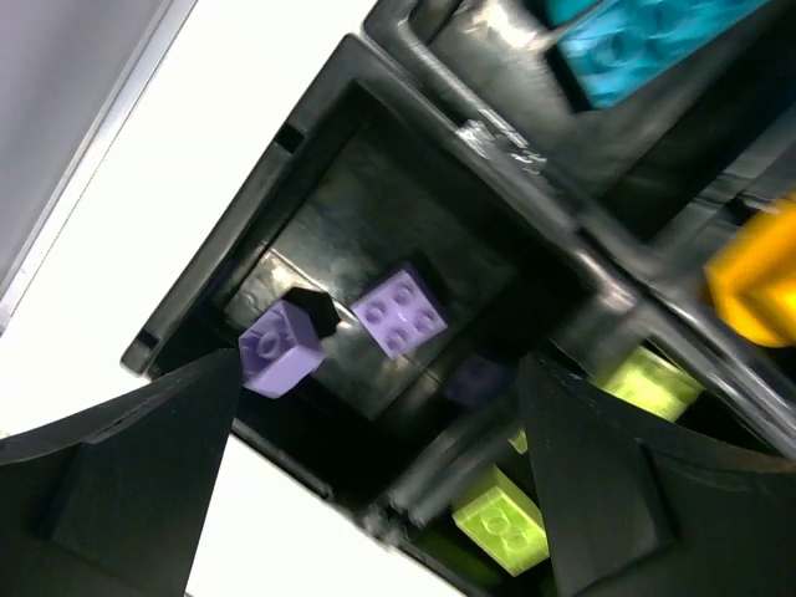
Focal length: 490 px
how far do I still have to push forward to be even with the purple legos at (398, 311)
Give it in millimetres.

55 mm

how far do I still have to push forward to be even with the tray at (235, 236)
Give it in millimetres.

35 mm

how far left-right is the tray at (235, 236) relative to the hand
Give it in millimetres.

46 mm to the left

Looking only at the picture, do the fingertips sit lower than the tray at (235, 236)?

yes

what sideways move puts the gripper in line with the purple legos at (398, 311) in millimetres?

8 mm to the right

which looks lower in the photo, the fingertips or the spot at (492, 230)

the fingertips

